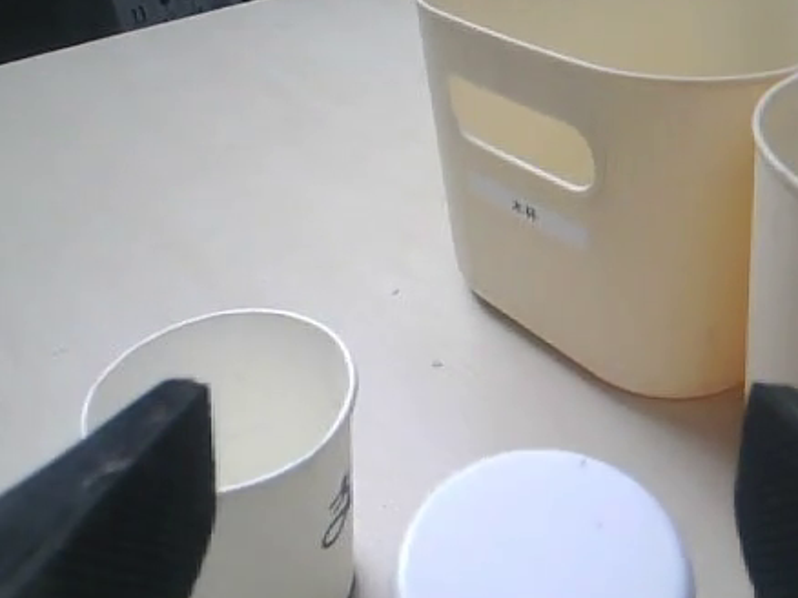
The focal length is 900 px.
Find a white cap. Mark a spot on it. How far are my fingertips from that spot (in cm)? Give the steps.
Where the fingertips would meet: at (481, 443), depth ≈ 12.0 cm
White cap: at (547, 569), depth ≈ 11.7 cm
Ahead = object depth − fingertip depth = 11.7 − 12.0 = -0.3 cm
Right of the fingertips ≈ 0.8 cm
Down from the fingertips ≈ 1.5 cm
Straight-line distance = √(ahead² + right² + down²) = √((-0.3)² + 0.8² + 1.5²) = 1.7 cm
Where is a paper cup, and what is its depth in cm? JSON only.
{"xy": [276, 584], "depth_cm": 25.1}
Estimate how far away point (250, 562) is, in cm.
24.1
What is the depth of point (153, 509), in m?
0.089
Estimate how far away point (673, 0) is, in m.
0.500
